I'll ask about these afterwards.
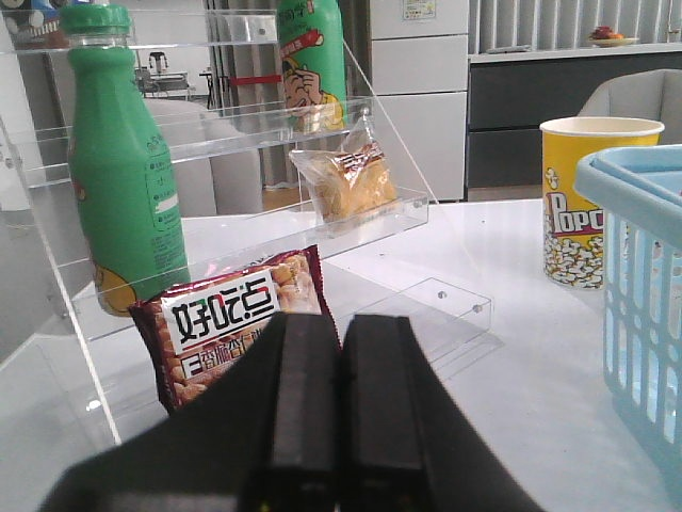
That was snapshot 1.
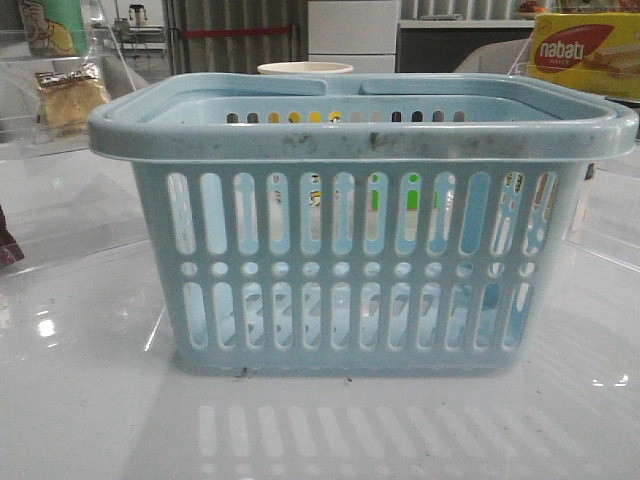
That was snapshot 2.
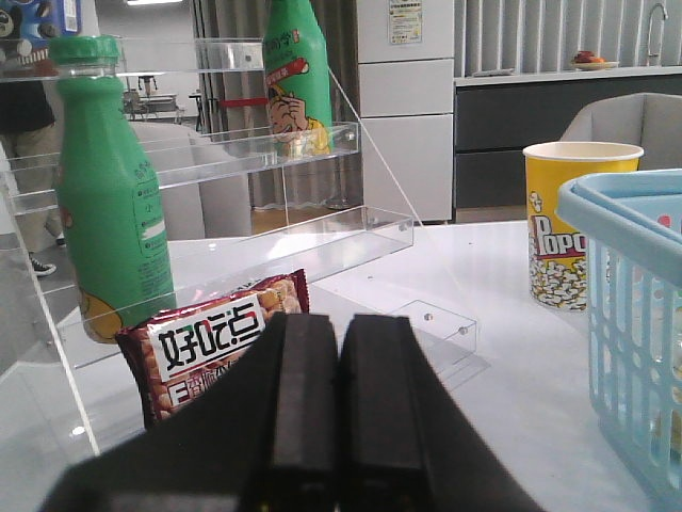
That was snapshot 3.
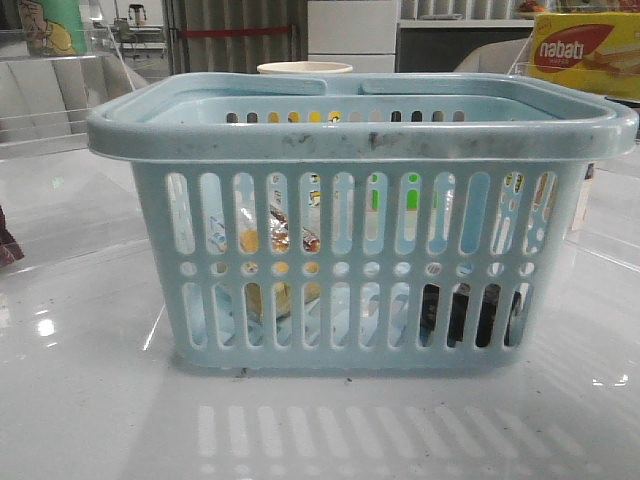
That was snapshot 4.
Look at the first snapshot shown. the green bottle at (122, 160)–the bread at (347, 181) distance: 19.8 centimeters
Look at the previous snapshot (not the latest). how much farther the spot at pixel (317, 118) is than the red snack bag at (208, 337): 17.9 centimeters
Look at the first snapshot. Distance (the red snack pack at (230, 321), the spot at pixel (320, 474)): 29.8 centimeters
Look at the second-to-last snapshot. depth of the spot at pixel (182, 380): 34.1 centimeters
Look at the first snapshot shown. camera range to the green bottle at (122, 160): 33.9 centimeters
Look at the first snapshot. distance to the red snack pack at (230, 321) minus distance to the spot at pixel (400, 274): -30.2 centimeters
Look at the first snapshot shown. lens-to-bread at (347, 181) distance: 47.1 centimeters
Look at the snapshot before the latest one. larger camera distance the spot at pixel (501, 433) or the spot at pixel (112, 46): the spot at pixel (501, 433)
